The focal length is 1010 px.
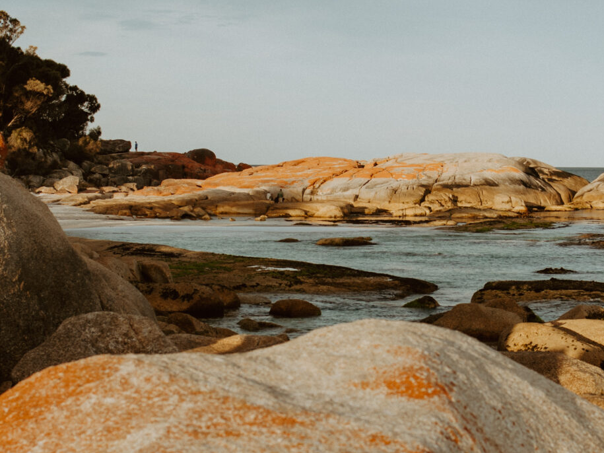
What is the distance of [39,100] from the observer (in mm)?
63877

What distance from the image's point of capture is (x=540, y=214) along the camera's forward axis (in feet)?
234

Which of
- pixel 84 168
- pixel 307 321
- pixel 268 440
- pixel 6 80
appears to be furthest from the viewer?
pixel 84 168

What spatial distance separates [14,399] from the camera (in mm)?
4506

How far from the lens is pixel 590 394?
41.6ft

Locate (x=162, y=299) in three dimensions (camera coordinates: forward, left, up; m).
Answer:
(24.40, 3.39, -1.80)

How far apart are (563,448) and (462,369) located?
0.64 meters

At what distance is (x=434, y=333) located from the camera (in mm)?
5697

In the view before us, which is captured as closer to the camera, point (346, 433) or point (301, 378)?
point (346, 433)

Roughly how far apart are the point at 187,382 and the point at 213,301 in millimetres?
19890

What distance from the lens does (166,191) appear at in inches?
2979

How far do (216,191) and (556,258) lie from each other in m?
35.9

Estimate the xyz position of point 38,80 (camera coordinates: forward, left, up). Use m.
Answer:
(64.86, 16.76, 9.15)

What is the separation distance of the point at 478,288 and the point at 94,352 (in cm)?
2263

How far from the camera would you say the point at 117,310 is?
13.9 m

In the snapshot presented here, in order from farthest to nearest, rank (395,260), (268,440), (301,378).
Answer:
1. (395,260)
2. (301,378)
3. (268,440)

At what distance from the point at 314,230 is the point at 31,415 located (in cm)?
5317

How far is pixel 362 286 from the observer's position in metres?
30.3

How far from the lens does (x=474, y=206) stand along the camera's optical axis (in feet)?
243

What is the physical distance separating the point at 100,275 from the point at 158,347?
3.07 metres

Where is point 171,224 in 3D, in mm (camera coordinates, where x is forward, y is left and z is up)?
(57669, 7444, 26)

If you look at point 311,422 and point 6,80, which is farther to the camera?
point 6,80

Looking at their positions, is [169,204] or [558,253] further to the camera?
[169,204]
